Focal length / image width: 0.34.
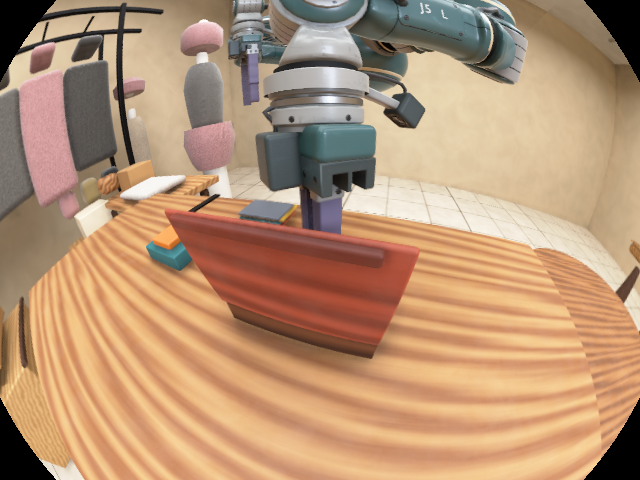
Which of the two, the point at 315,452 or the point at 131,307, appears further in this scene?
the point at 131,307

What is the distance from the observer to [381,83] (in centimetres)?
40.7

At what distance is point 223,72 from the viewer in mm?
2938

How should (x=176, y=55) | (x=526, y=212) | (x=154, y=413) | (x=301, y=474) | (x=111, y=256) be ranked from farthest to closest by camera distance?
(x=526, y=212) > (x=176, y=55) > (x=111, y=256) > (x=154, y=413) > (x=301, y=474)

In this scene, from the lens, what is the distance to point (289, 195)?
2.75 metres

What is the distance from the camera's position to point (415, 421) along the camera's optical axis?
6.79 inches

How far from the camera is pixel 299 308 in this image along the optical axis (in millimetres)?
205

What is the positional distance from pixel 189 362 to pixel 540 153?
4.74m

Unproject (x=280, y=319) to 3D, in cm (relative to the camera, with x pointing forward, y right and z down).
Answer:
(24.7, -4.8, 9.7)

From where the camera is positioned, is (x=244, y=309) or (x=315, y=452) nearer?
(x=315, y=452)

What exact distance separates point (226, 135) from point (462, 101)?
332.4 cm

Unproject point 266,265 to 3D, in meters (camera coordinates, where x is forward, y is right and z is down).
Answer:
(0.168, -0.043, 0.020)

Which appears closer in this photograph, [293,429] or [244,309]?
[293,429]

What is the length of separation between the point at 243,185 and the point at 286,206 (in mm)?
2952

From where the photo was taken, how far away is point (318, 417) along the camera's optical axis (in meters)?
0.19

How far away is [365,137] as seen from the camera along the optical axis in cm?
10.9

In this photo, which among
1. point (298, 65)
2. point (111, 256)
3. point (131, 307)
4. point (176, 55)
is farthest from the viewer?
point (176, 55)

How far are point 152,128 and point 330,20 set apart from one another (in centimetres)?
343.1

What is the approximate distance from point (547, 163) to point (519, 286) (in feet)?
14.04

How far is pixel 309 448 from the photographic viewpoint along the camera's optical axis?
157 mm

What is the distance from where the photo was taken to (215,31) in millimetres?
1089

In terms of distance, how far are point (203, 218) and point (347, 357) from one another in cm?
24.2

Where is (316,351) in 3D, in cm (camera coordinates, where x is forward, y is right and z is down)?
(26.8, -0.5, 15.3)
